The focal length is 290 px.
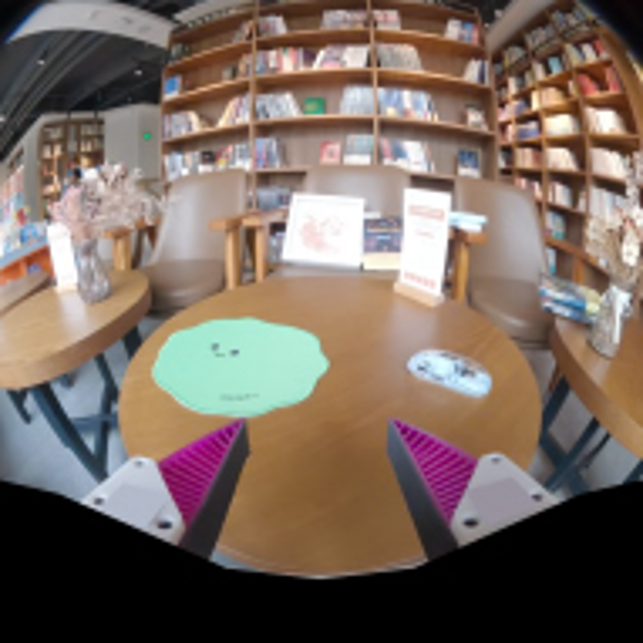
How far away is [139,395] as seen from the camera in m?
0.313

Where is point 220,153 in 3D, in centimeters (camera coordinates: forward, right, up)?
(199.9, -81.8, 135.4)

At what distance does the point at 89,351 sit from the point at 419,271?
675mm

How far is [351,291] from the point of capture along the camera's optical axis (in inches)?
24.43

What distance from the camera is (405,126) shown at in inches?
68.69

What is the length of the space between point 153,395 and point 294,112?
2.061 meters

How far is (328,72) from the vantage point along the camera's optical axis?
4.837 ft

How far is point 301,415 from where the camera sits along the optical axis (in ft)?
1.011

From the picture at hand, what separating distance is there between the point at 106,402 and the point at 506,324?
1316 mm

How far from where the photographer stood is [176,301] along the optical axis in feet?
2.900

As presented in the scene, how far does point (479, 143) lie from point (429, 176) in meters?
0.589

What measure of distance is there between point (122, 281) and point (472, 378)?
0.856 m

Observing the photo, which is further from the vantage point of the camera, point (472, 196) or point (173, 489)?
point (472, 196)

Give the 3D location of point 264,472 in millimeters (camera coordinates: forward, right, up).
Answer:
(241, -52, -139)

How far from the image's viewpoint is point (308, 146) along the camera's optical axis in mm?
2018

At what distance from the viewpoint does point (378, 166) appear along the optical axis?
3.620 ft

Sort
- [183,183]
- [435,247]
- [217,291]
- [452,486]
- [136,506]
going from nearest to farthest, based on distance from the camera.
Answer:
[136,506] → [452,486] → [435,247] → [217,291] → [183,183]

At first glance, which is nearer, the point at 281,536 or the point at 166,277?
the point at 281,536

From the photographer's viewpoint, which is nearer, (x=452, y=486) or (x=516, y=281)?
(x=452, y=486)

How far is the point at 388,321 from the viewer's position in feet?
1.643

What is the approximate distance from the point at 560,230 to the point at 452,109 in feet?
5.505

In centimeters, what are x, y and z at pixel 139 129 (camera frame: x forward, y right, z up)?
(438.8, -396.6, 413.0)

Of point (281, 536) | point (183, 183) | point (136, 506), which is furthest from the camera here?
point (183, 183)
